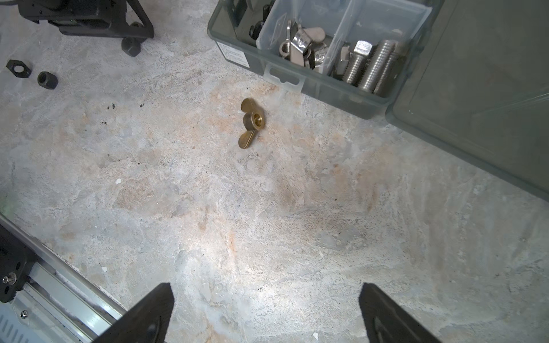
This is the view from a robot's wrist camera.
### Which of the black hex nut at (46,77) or the lid could a straight wire from the camera reach using the shorter length?
the lid

### A robot reported the black hex nut at (46,77) as the less distant object compared with the lid. Was that report accurate?
no

### Is 'go right' good advice for getting the gripper to the lid, judging by the camera view?
yes

### Which way does the lid travel if it's shoved inward, toward the photo's middle, left or right?
left

### Approaching the brass wing nut at (254,118) to sweep it over to the black hex nut at (46,77): come at it from the left or right, in camera terms?
right

### Two claims: the black hex nut at (46,77) is to the left of the brass wing nut at (254,118), or the black hex nut at (46,77) is to the right of the brass wing nut at (254,118), from the camera's view. Which direction appears in the false claim: right or left?
right

